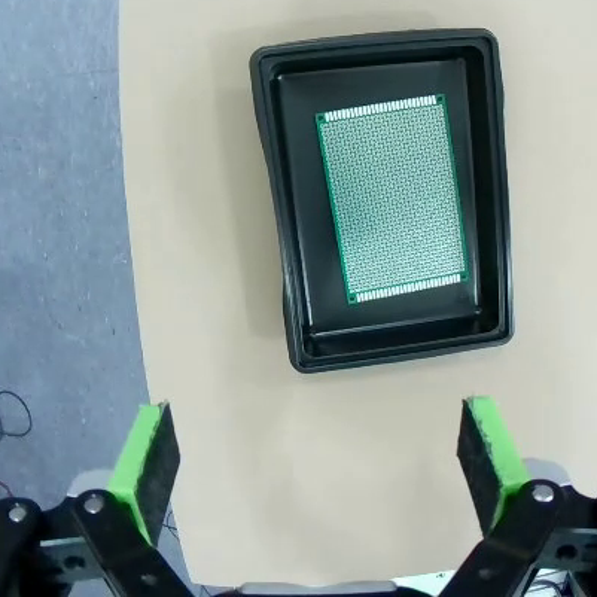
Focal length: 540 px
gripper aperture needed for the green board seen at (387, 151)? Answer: about 0.080 m
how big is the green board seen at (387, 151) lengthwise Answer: about 0.118 m
